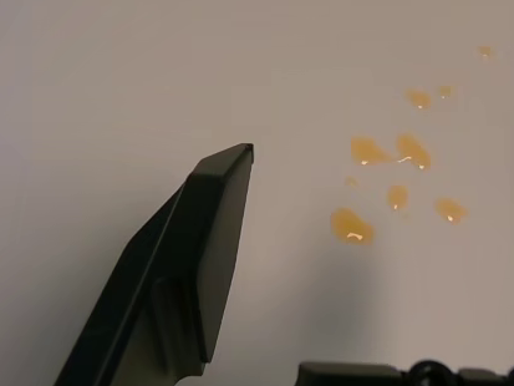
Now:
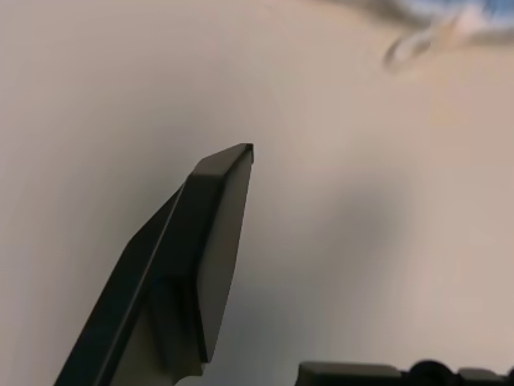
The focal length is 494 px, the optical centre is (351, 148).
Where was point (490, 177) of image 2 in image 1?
[512, 328]
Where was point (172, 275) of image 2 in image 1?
on the gripper
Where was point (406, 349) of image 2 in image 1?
out of view
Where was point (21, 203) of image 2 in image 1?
out of view
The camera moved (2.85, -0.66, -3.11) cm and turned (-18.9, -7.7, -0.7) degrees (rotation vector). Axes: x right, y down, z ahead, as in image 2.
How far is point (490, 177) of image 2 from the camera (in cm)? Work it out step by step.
In image 1: (512, 328)
Lens distortion: small
With the camera's turn undone = (512, 328) rotated by (18.9, 7.7, 0.7) degrees = (575, 164)
Disparity in x = 575 - 490 = 85 px
Pixels from centre = 575 - 351 = 224 px
Depth = (focal length * move right - pixels from centre * move ahead) / disparity = (494 * 2.85 - 224 * (-3.11)) / 85 = (1407.9 - (-696.64)) / 85 = 2104.54 / 85 = 24.8 cm
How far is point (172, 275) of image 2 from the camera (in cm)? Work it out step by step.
In image 1: it moves with the camera, so can't triangulate
Depth by eye ≈ 7.7 cm
